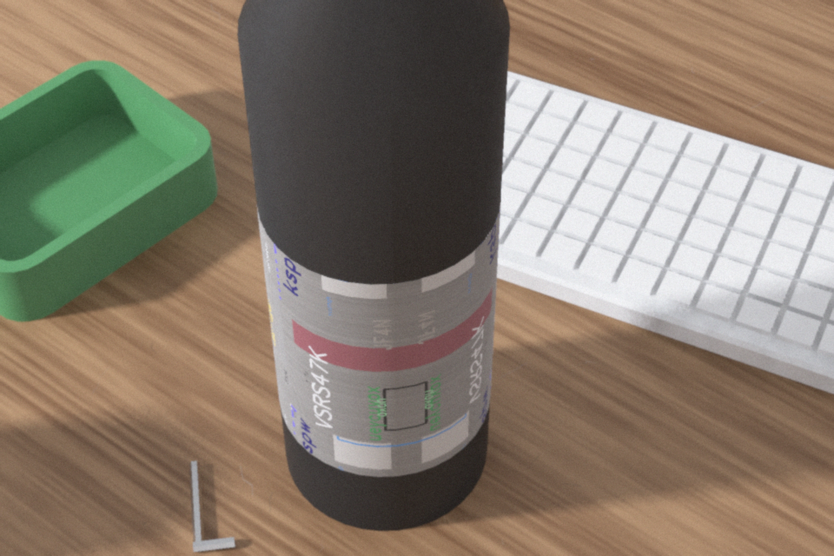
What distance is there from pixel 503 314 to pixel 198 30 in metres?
0.27

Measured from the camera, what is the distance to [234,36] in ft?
2.79

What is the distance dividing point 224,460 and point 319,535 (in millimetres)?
57

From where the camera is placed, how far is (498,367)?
69.2 cm

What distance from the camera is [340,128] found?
18.34 inches

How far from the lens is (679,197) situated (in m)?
0.74

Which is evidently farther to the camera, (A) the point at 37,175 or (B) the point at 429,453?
(A) the point at 37,175

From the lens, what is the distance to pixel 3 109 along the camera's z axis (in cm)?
75.8

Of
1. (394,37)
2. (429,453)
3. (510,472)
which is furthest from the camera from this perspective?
(510,472)

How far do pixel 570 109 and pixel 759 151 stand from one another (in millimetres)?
98

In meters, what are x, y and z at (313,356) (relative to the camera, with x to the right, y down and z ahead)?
(-0.038, 0.029, 0.559)

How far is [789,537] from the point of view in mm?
631

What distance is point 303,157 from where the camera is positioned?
1.582 feet

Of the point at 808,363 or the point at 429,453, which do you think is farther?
the point at 808,363

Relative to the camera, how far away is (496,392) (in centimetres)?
68.2

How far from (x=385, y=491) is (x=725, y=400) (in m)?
0.17

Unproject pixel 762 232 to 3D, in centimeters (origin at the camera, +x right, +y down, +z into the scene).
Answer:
(16.5, -2.2, 72.5)
